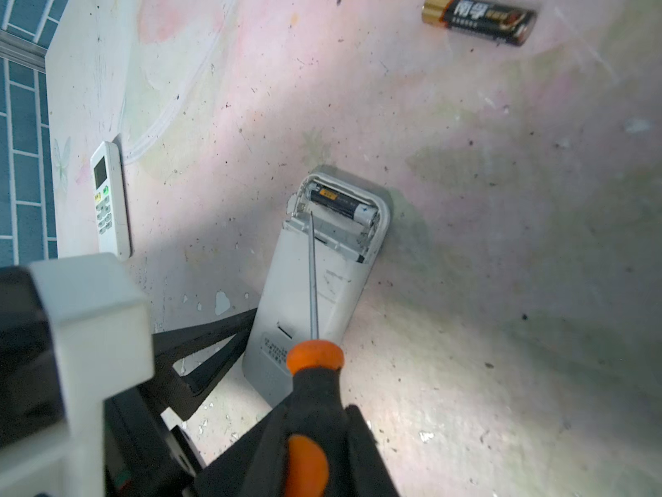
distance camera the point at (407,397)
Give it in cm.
Approximately 13.8 centimeters

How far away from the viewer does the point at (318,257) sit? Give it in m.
Approximately 0.145 meters

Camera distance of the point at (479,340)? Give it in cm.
Approximately 12.3 centimeters

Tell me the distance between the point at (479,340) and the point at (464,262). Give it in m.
Approximately 0.032 meters

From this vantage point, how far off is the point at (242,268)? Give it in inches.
Approximately 8.1 inches

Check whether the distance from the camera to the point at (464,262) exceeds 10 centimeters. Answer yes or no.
Yes

